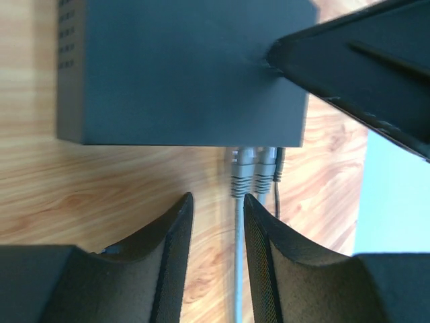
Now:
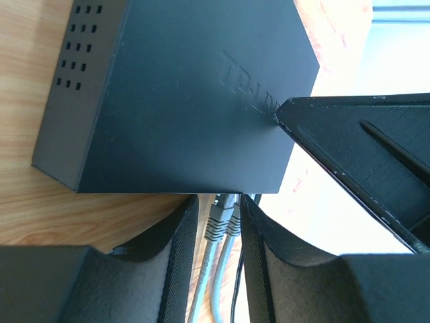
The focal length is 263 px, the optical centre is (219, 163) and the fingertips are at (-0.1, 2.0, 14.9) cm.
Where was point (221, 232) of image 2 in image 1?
[245, 188]
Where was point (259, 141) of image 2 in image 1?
[264, 95]
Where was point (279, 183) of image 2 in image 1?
[299, 136]
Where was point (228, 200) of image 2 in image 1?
[245, 157]
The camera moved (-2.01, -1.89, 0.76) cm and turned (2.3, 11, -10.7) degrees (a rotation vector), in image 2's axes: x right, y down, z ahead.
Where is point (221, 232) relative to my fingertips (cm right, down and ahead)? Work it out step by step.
Same point in image 1: (245, 188)
Lens distortion: small
With the camera's turn undone = (245, 188) rotated by (-2.3, -11, 10.7) degrees = (189, 198)
Disparity in y = 198 - 232 = -34 px
Pixels from centre = 198 - 163 = 35 px
Depth = (focal length * move down - pixels from centre * move ahead) / disparity = (263 * (-1.89) - 35 * 0.76) / (-34) = (-497.07 - 26.6) / (-34) = -523.67 / (-34) = 15.4 cm
Right of the camera = (x - centre x) * depth / focal length = (221 - 219) * 15.4 / 263 = 0.1 cm
Down from the camera = (y - centre y) * depth / focal length = (232 - 163) * 15.4 / 263 = 4.0 cm
Offset = (right, down, depth) - fingertips = (0.1, 4.0, 15.4) - (-0.1, 2.0, 14.9) = (0.2, 2.0, 0.5) cm
If I closed now, would that point be between the fingertips? maybe
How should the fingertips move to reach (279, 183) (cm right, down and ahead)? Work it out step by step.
Same point in image 1: (299, 136)
Lens distortion: small
With the camera's turn undone = (299, 136) rotated by (-2.3, -11, 10.7) degrees = (249, 158)
Disparity in x = 249 - 279 = -30 px
Pixels from centre = 249 - 219 = 30 px
Depth = (focal length * move right - pixels from centre * move ahead) / disparity = (263 * (-2.01) - 30 * 0.76) / (-30) = (-528.63 - 22.8) / (-30) = -551.43 / (-30) = 18.4 cm
Right of the camera = (x - centre x) * depth / focal length = (279 - 219) * 18.4 / 263 = 4.2 cm
Down from the camera = (y - centre y) * depth / focal length = (183 - 163) * 18.4 / 263 = 1.4 cm
Offset = (right, down, depth) - fingertips = (4.2, 1.4, 18.4) - (-0.1, 2.0, 14.9) = (4.3, -0.6, 3.5) cm
If I closed now, would that point be between the fingertips? no
